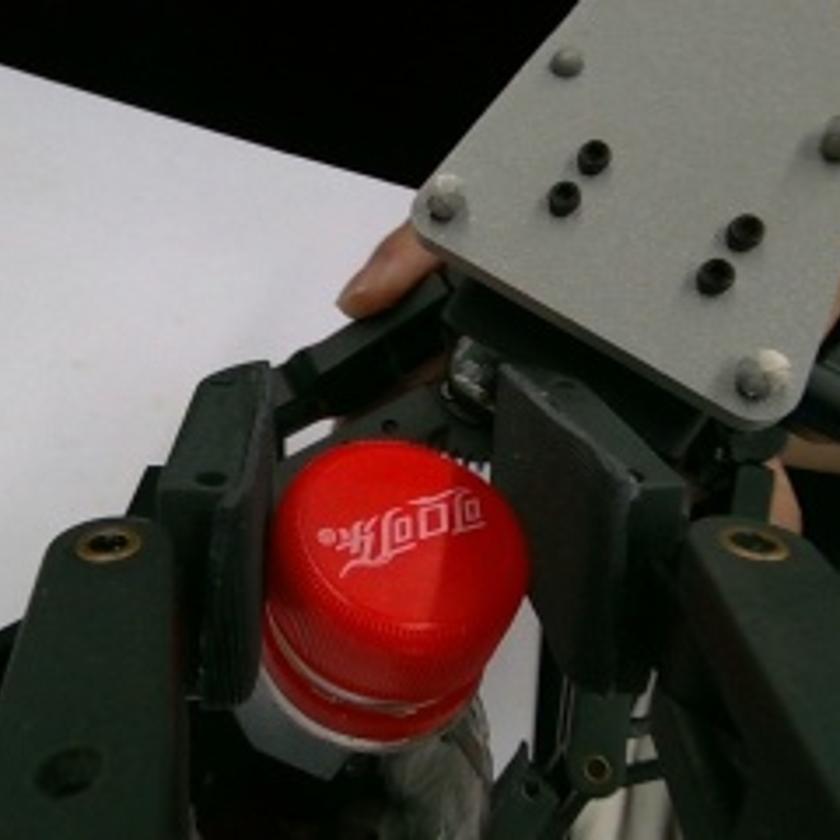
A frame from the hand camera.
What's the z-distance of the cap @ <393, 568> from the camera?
About 8.8 centimetres
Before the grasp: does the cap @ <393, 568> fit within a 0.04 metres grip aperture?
Yes
